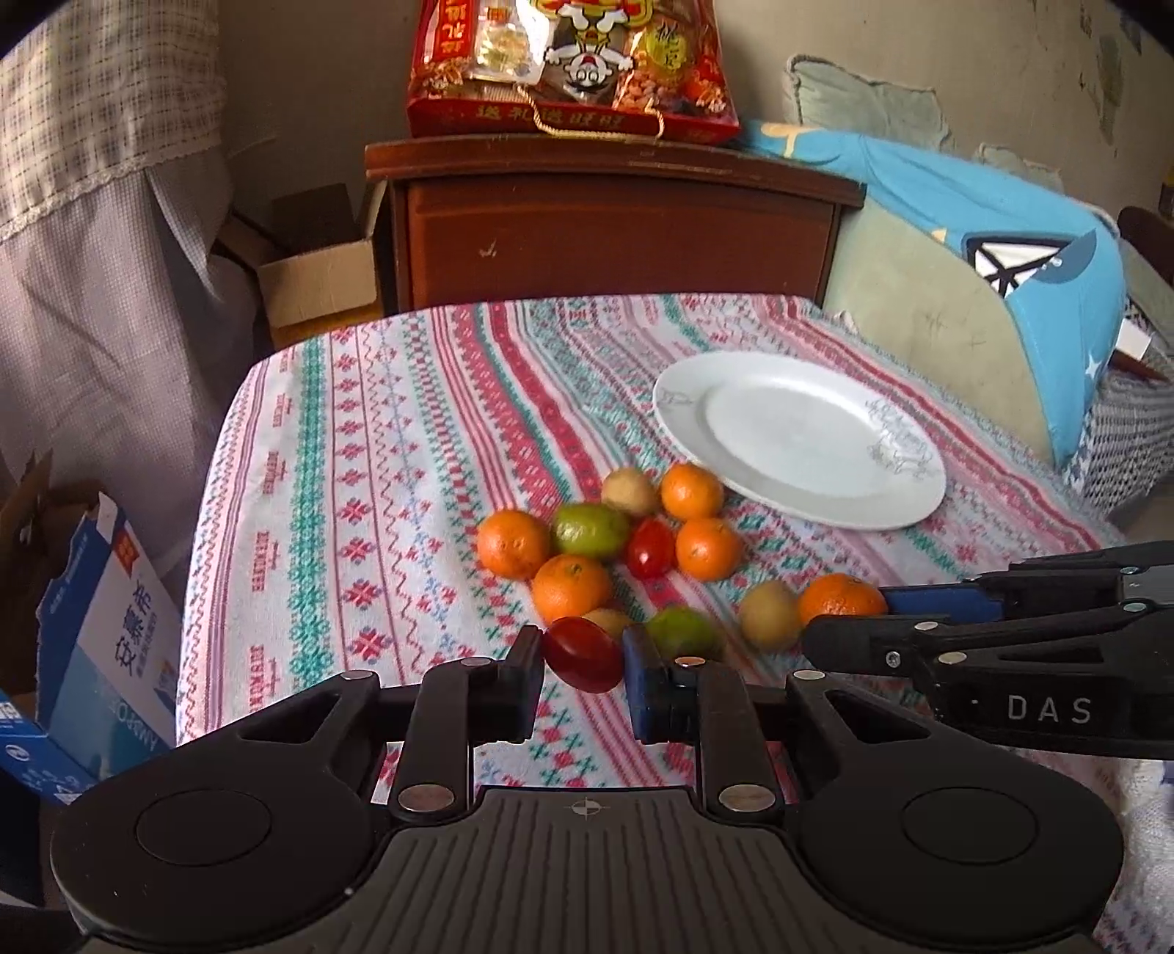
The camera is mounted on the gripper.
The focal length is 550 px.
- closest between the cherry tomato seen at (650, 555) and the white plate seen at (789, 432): The cherry tomato.
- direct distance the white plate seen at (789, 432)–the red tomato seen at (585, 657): 26.2cm.
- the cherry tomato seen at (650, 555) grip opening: 2.2cm.
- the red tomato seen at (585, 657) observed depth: 14.0cm.
